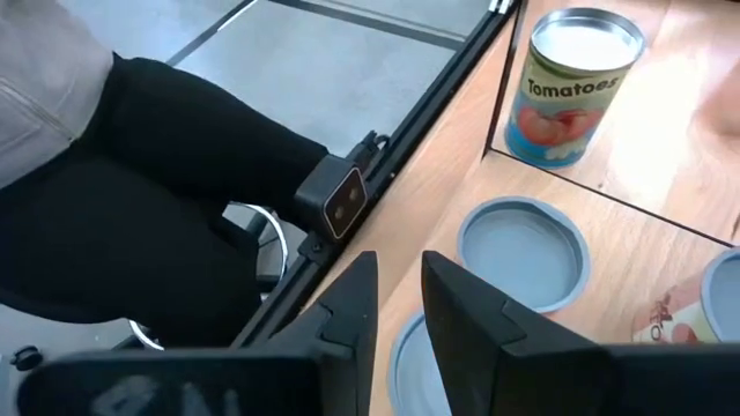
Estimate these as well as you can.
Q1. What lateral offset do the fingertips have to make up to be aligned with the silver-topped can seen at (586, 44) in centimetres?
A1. I'd say 12.9 cm to the right.

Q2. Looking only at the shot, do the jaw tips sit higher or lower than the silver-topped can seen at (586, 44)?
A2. In the shot, the jaw tips appear lower than the silver-topped can seen at (586, 44).

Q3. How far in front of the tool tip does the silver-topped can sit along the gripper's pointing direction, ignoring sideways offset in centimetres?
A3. 16.4 cm more.

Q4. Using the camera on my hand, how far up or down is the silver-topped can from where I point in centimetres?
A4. 7.0 cm up.

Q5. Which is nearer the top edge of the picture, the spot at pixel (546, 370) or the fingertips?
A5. The fingertips are nearer the top of the picture than the spot at pixel (546, 370).

